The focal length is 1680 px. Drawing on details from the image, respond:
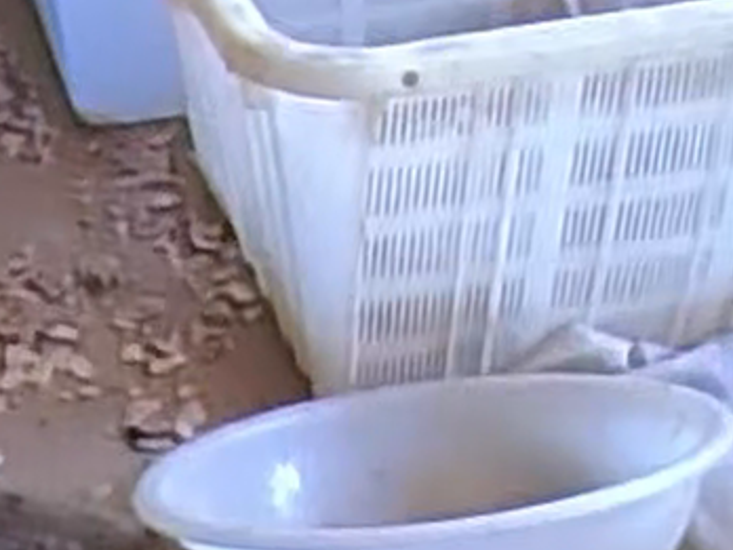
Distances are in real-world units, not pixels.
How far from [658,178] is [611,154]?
40 mm

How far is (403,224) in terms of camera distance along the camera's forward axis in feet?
3.297

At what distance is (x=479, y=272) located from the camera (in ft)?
3.426

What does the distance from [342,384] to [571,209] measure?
18.4 centimetres

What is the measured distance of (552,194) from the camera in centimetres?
101.8

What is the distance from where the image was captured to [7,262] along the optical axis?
1.234 metres

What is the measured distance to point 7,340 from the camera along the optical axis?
115.9 centimetres

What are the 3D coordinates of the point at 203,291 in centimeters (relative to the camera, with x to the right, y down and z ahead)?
(-11.8, 1.2, 120.2)

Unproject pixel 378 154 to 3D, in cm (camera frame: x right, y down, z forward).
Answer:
(0.6, -6.9, 95.8)

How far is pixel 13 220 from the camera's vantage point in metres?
1.294

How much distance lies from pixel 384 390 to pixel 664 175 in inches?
8.41

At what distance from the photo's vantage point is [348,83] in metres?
0.902

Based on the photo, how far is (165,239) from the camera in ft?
4.130

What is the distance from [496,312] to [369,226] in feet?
0.397

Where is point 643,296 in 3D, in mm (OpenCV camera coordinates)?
(176, 13, 1090)

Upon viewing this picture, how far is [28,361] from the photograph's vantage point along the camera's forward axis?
1141 millimetres
